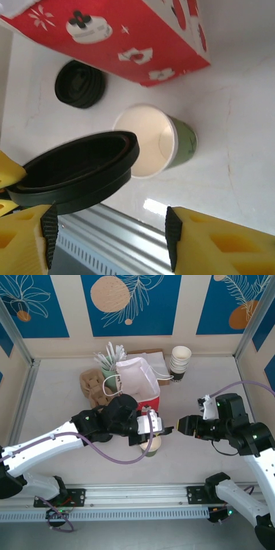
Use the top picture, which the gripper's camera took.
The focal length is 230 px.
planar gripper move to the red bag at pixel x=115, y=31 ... 0.004 metres to the right, 0.059 metres up
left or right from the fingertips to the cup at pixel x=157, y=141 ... right
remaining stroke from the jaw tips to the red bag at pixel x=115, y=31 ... 0.168 metres
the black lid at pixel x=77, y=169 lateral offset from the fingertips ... 0.028 metres to the left
